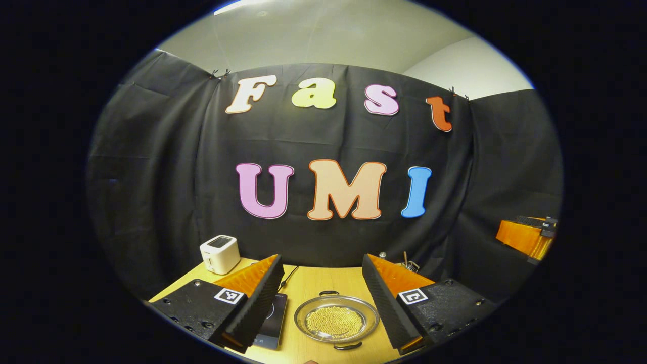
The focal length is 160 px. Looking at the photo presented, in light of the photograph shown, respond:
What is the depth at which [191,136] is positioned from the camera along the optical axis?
25.66 inches

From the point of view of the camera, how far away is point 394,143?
2.238 feet

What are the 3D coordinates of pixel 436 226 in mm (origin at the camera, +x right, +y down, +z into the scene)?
(603, 251, 693)

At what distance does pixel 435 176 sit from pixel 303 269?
871 mm

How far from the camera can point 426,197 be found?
696 millimetres

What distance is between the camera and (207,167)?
28.23 inches

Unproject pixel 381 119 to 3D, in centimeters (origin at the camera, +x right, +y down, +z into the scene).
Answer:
(27.4, -36.0, 68.0)

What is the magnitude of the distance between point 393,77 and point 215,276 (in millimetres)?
1506

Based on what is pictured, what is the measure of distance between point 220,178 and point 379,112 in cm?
88.7

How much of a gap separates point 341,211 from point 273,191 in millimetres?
327

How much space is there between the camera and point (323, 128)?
69.1 centimetres

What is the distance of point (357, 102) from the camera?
0.68 m

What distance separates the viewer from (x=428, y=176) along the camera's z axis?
0.68 meters

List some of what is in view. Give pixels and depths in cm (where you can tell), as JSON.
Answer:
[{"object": "shallow round pot", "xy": [336, 320]}, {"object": "stick", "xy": [405, 256], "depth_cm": 66.3}, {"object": "wooden table", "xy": [308, 281], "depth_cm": 62.5}, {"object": "white toaster", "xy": [220, 254], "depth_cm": 55.1}, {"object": "black induction cooktop", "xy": [274, 315]}]

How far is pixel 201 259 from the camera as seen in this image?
0.69 m
